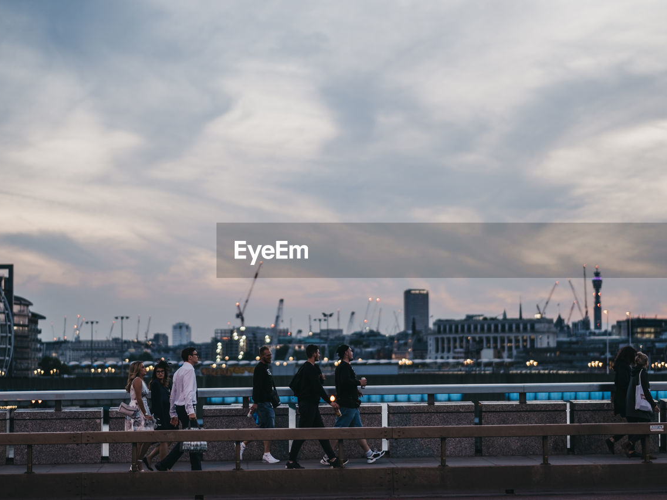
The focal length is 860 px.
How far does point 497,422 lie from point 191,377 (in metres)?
6.93

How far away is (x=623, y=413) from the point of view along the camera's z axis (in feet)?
61.1

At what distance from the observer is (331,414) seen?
18999mm

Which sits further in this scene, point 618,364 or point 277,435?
point 618,364

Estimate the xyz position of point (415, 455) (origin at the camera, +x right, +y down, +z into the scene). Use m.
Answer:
(1.76, 4.41, 18.40)

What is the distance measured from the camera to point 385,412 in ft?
62.5

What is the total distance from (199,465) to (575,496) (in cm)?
689

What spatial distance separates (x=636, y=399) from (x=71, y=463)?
12.0 metres

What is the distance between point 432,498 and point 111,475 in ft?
18.9

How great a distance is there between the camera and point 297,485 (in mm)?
15465

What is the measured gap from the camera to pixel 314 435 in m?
15.6

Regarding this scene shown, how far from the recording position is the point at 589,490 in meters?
15.9

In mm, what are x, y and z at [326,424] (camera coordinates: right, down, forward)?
(-156, 3854, 18968)

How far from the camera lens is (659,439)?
762 inches

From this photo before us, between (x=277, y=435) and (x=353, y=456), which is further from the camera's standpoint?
(x=353, y=456)

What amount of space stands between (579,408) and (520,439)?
179 cm

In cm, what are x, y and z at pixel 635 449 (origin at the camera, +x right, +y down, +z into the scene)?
(665, 441, 1892)

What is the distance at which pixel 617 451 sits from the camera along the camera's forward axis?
19016mm

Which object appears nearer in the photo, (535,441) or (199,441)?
(199,441)

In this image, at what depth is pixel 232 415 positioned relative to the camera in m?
18.7

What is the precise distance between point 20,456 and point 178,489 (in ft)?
15.0
